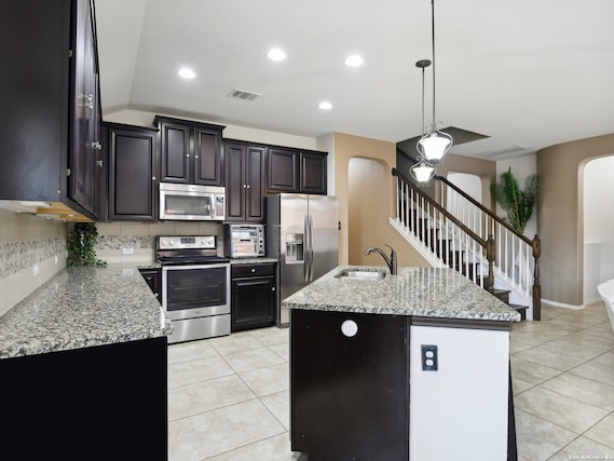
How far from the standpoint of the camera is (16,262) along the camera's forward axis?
1.86 meters

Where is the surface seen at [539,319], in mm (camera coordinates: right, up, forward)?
(3285, -1253, 4851)

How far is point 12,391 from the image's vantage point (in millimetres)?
1175

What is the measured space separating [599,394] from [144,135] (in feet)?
16.2

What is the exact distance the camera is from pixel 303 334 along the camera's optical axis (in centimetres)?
181

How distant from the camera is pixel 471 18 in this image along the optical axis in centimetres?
236

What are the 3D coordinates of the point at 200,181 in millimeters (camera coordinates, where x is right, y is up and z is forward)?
(-1296, 590, 4274)

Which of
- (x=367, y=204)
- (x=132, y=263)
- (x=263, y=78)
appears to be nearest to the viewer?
(x=263, y=78)

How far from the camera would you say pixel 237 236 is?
4.56 metres

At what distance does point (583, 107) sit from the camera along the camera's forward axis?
4012 millimetres

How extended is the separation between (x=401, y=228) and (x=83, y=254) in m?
4.33

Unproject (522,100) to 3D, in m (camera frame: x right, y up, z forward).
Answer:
(2.41, 1.45, 3.83)

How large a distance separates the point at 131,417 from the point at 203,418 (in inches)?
46.5

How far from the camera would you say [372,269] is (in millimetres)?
3182

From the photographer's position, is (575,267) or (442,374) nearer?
(442,374)

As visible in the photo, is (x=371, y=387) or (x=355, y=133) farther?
(x=355, y=133)

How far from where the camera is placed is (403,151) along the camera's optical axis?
6579mm

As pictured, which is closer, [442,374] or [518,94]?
[442,374]

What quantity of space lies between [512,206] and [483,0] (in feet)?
16.3

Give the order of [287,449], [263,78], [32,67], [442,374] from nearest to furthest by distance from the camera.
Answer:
1. [32,67]
2. [442,374]
3. [287,449]
4. [263,78]

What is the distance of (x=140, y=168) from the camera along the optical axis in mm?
3975

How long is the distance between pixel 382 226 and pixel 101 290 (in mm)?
4359

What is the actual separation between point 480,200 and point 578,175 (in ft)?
6.89
